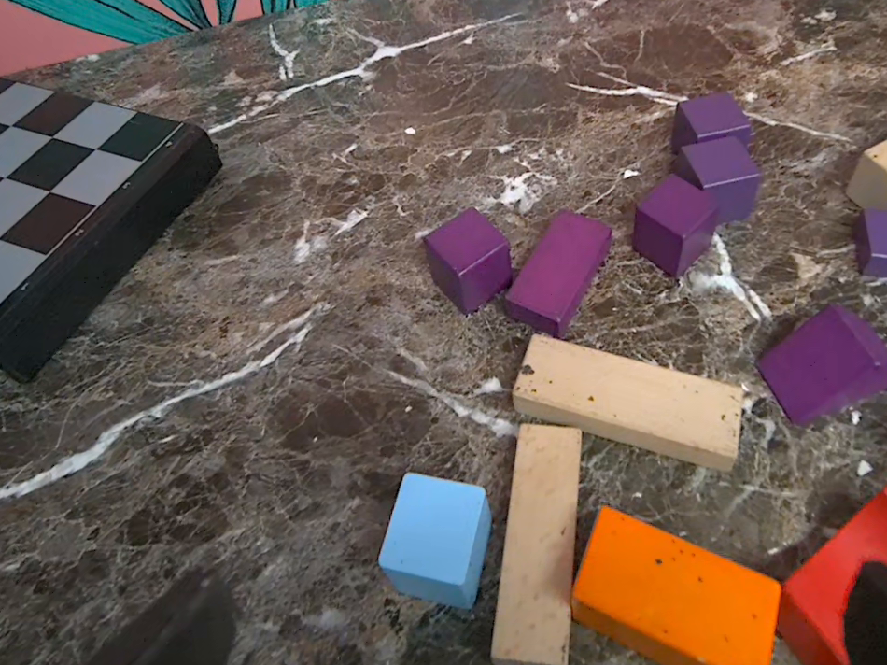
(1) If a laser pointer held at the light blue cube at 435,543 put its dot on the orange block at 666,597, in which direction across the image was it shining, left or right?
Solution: right
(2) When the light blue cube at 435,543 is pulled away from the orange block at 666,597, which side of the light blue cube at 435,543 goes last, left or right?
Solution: right
